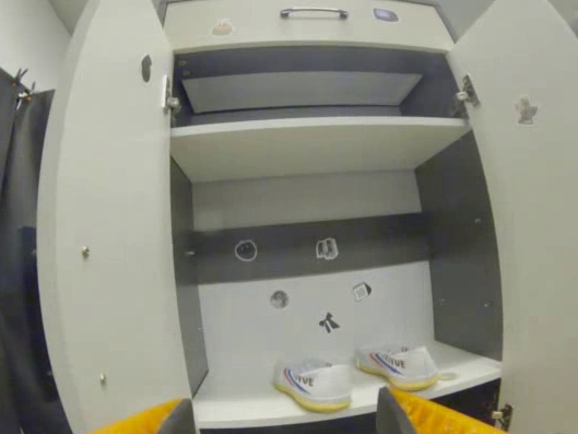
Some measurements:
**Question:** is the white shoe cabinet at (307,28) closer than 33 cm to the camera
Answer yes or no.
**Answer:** no

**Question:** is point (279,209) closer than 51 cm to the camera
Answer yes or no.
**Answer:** no

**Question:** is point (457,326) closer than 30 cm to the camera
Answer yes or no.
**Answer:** no

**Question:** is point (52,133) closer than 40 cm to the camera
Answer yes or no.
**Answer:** yes

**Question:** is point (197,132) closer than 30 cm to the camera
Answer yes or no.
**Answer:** no

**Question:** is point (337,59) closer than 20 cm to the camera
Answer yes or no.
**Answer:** no

